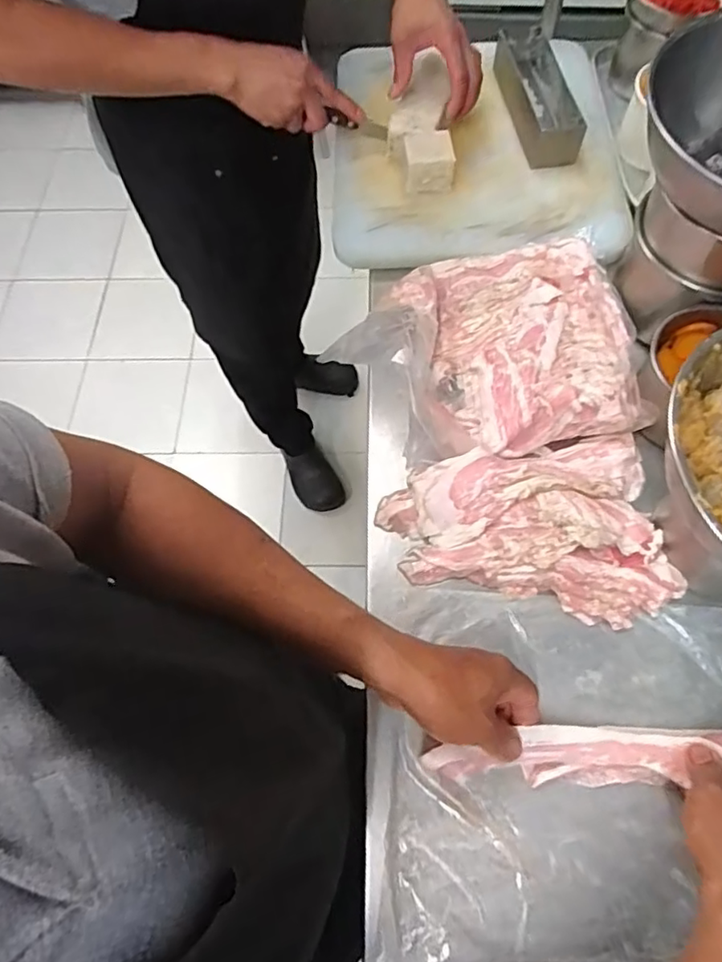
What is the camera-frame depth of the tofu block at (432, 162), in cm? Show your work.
Edge pixels: (429, 130), (429, 194)
Real span across the view ≈ 7.5 cm
Span in pixels = 194 − 130 = 64 px
Focal length ≈ 570 px
Distance = focal length × real span ÷ span in pixels = 570 × 7.5 ÷ 64 = 66.8 cm
